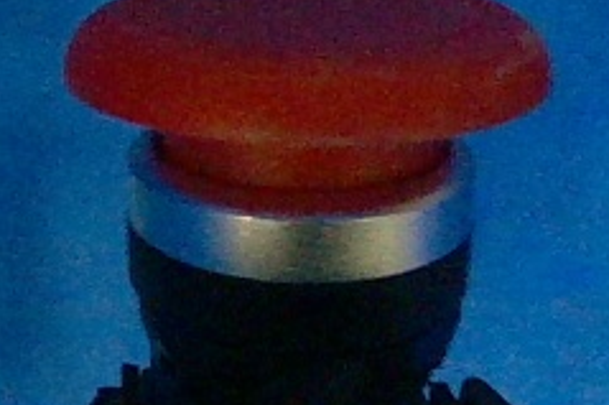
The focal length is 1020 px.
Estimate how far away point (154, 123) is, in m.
0.073
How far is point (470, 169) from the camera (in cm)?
8.5
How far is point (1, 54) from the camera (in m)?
0.191
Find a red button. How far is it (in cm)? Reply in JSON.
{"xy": [279, 80], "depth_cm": 7.0}
